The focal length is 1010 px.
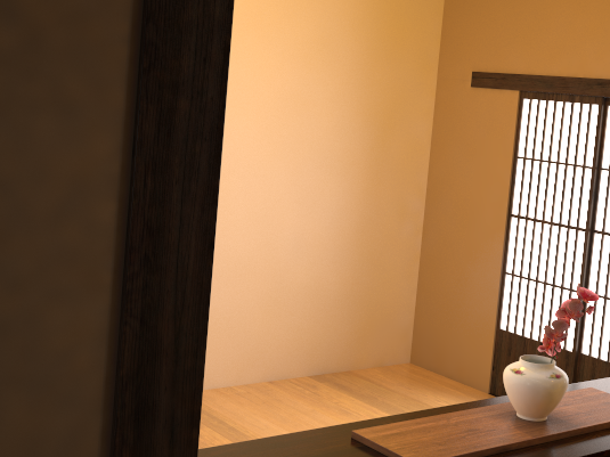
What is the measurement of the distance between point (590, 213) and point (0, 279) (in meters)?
4.70

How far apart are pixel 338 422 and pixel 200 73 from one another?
4183mm

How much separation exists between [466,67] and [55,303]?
5265 mm

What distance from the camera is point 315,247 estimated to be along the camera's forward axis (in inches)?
261

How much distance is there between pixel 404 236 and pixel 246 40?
1.86 metres

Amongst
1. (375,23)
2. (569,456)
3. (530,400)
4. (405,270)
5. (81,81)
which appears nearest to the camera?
(81,81)

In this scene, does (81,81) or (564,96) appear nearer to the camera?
(81,81)

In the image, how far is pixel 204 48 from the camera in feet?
6.40

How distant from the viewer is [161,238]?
1.96m

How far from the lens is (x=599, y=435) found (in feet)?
9.34

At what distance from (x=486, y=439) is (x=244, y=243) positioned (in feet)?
12.3

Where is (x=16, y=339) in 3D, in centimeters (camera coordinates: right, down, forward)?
(-50, 19, 185)

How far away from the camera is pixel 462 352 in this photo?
6.84 metres

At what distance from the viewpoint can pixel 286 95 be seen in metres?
6.32

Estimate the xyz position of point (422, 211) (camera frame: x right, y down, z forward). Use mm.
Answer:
(833, -120, 7127)

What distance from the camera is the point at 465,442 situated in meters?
2.66

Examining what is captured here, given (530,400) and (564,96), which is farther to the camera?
(564,96)

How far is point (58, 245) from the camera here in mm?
1867

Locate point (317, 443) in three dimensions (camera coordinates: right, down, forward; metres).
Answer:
(0.04, 0.55, 2.64)

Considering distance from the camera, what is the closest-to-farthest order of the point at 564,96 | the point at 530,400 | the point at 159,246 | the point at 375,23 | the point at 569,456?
the point at 159,246
the point at 569,456
the point at 530,400
the point at 564,96
the point at 375,23

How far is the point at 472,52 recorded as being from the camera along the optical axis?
6.72m

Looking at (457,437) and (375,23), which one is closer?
(457,437)

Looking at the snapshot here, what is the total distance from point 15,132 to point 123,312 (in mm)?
393
